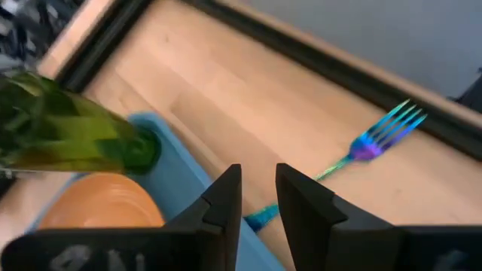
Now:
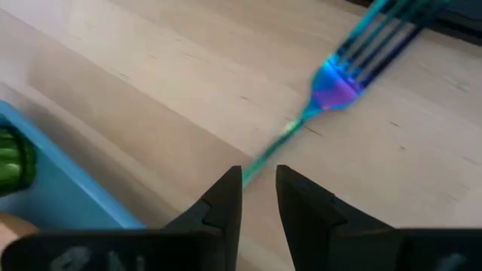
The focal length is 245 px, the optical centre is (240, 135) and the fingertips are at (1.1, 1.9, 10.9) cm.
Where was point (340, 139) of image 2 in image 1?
[363, 179]
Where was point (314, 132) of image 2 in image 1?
[349, 172]
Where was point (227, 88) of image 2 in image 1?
[298, 137]
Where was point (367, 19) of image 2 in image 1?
[384, 119]
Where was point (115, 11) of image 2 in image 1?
[240, 83]
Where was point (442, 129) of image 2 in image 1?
[421, 184]
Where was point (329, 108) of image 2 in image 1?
[359, 159]
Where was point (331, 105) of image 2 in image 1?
[360, 158]
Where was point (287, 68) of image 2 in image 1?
[337, 134]
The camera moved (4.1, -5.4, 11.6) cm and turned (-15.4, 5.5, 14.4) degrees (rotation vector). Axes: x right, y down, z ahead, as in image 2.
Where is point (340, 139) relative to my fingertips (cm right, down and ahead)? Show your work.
Match in image 1: (363, 179)
Lens distortion: small
Corrected for the turn = (363, 179) rotated by (15.4, -5.5, -14.4) degrees = (334, 85)
Disparity in y = 85 - 139 = -54 px
Pixels from centre = 85 - 135 = -50 px
Depth = (focal length * move down - pixels from centre * move ahead) / disparity = (245 * (-5.4) - (-50) * 11.6) / (-54) = (-1323 - (-580)) / (-54) = -743 / (-54) = 13.8 cm
Right of the camera = (x - centre x) * depth / focal length = (340 - 240) * 13.8 / 245 = 5.6 cm
Down from the camera = (y - centre y) * depth / focal length = (139 - 135) * 13.8 / 245 = 0.2 cm
Offset = (right, down, depth) - fingertips = (5.6, 0.2, 13.8) - (1.1, 1.9, 10.9) = (4.5, -1.7, 2.9) cm
Between the fingers? no
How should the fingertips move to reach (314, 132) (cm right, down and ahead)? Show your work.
Match in image 1: (349, 172)
Lens distortion: small
Corrected for the turn = (349, 172) rotated by (15.4, -5.5, -14.4) degrees = (320, 82)
Disparity in y = 82 - 132 = -50 px
Pixels from centre = 82 - 135 = -53 px
Depth = (focal length * move down - pixels from centre * move ahead) / disparity = (245 * (-5.4) - (-53) * 11.6) / (-50) = (-1323 - (-614.8)) / (-50) = -708.2 / (-50) = 14.2 cm
Right of the camera = (x - centre x) * depth / focal length = (314 - 240) * 14.2 / 245 = 4.3 cm
Down from the camera = (y - centre y) * depth / focal length = (132 - 135) * 14.2 / 245 = -0.2 cm
Offset = (right, down, depth) - fingertips = (4.3, -0.2, 14.2) - (1.1, 1.9, 10.9) = (3.2, -2.1, 3.3) cm
Between the fingers? no
